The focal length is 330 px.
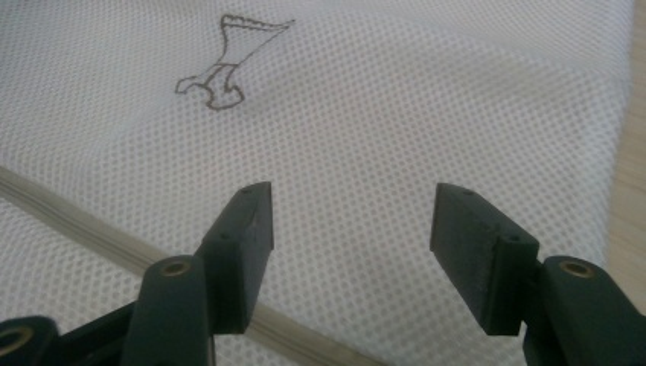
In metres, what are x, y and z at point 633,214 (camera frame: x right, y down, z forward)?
(0.144, 0.015, 0.153)

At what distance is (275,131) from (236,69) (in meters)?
0.053

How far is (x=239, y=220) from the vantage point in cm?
7.9

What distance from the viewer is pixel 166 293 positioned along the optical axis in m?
0.060

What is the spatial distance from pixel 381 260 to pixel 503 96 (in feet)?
0.387

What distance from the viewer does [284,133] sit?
0.184 m

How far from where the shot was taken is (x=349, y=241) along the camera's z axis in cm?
15.6

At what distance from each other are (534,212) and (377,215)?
74 millimetres

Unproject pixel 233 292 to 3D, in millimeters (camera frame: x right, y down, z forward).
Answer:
(-19, 23, 70)

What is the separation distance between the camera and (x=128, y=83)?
0.204m

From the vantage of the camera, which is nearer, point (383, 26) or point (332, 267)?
point (332, 267)

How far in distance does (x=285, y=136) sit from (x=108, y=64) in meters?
0.130

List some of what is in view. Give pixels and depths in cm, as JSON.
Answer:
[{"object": "logo", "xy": [229, 66], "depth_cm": 20.5}, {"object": "zipper", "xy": [76, 220], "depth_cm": 16.6}]

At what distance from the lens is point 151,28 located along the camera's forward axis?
0.223 m

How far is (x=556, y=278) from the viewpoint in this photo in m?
0.065

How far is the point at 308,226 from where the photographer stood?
0.160m

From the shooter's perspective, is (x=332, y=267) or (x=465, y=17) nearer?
(x=332, y=267)
